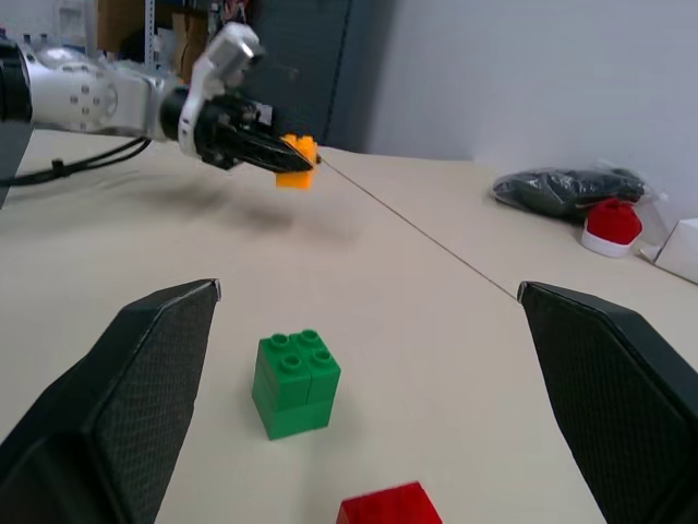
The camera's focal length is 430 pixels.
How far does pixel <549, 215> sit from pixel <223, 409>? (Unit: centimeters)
60.2
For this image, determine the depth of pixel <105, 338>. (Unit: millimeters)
67
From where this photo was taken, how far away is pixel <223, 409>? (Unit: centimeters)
21.0
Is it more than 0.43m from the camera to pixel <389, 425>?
No
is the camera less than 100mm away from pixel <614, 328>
Yes
